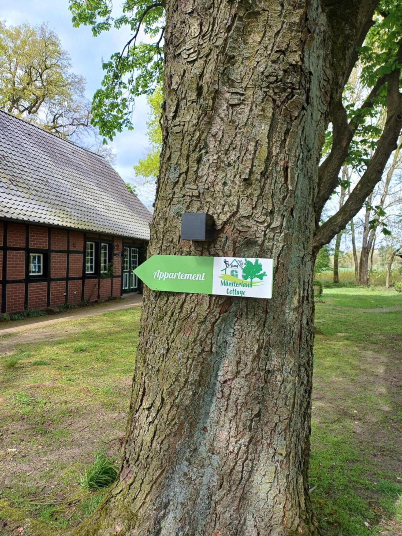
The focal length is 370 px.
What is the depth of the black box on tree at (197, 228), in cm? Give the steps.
Endpoints: (180, 228), (214, 228)
Physical size: about 14.6 cm
Apparent size = 214 - 180 = 34 px
Distance from the camera = focal length * physical size / apparent size = 370 * 14.6 / 34 = 158.9 cm
